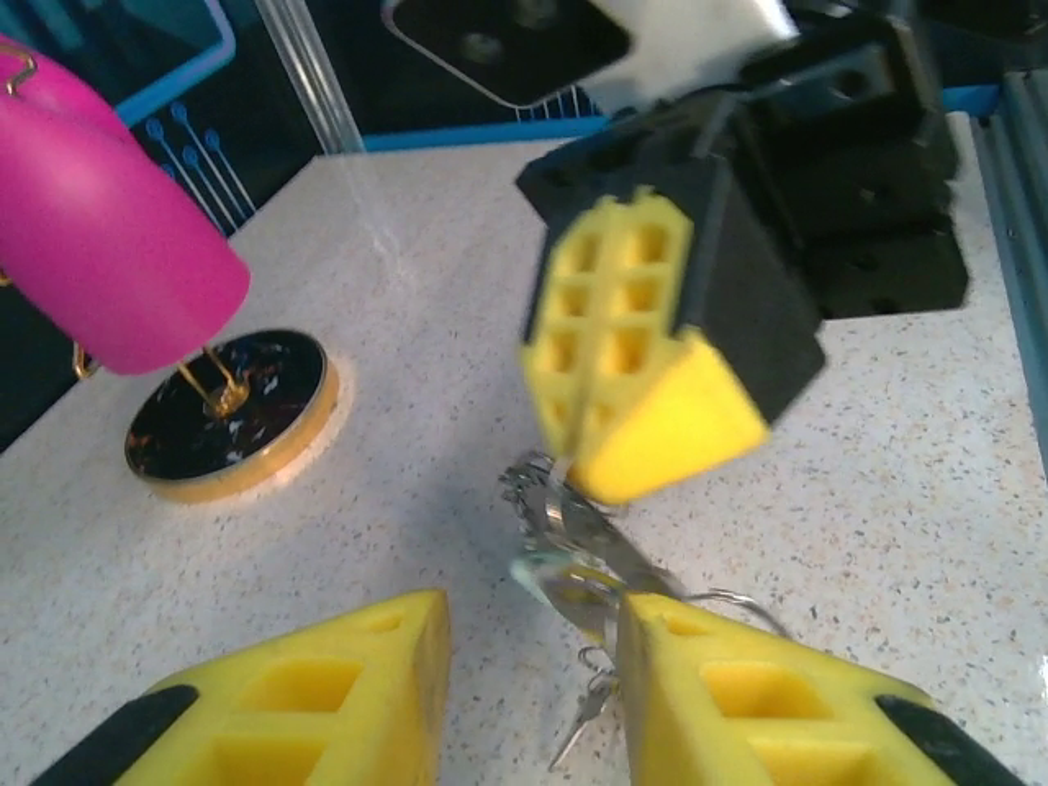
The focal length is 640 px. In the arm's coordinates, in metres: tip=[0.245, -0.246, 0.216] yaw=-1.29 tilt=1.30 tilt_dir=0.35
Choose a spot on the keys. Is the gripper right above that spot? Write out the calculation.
Keys: at (577, 724)
Going straight down, the gripper lands: below the picture
Gap right in the picture ≈ -0.028 m
Gap up in the picture ≈ 0.057 m
Picture right, in the arm's axes = (cos(yaw), sin(yaw)) = (cos(-1.29), sin(-1.29)) = (0.277, -0.961)
Picture up, in the arm's axes = (-sin(yaw), cos(yaw)) = (0.961, 0.277)
Move = gap right × picture right + gap up × picture up = -0.028 × (0.277, -0.961) + 0.057 × (0.961, 0.277) = (0.047, 0.043) m
Target = tip + move = (0.245, -0.246) + (0.047, 0.043) = (0.292, -0.203) m
Length of the move = √(0.047² + 0.043²) = 0.064 m
Lined up (within 0.02 m)? 0.064 ≥ 0.02, so no
